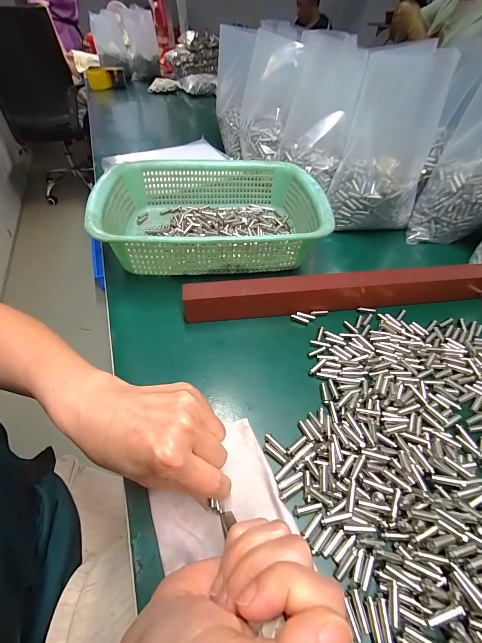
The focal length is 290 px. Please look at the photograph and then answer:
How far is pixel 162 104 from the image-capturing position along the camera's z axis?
1.178 meters

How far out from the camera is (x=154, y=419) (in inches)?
7.07

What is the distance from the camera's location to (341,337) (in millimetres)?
316

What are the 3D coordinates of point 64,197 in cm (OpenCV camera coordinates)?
(-127.3, -89.7, 208.6)

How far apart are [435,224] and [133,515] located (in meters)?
0.517

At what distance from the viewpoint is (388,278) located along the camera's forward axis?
13.02 inches

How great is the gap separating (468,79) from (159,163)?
451 millimetres

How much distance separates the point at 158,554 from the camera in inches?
7.49

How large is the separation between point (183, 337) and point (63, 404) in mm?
141

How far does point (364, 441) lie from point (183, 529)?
152 mm

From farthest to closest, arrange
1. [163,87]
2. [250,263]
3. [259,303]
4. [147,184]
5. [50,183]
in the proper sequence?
[50,183]
[163,87]
[147,184]
[250,263]
[259,303]

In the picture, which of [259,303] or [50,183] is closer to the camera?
[259,303]

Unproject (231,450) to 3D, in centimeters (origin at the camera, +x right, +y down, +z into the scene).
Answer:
(-0.8, 10.6, 23.7)

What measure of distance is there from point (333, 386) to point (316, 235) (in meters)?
0.171

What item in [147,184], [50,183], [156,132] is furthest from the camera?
[50,183]

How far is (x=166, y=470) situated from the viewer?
16.5 cm

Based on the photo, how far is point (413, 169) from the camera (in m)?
0.405

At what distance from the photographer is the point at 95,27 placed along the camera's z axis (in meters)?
1.157

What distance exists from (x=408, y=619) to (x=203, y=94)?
1427 millimetres

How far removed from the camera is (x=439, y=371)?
28.6 cm

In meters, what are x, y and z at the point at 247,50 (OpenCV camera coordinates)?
(0.012, -0.522, 0.556)

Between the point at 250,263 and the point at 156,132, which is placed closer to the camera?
the point at 250,263

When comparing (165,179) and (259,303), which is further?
(165,179)
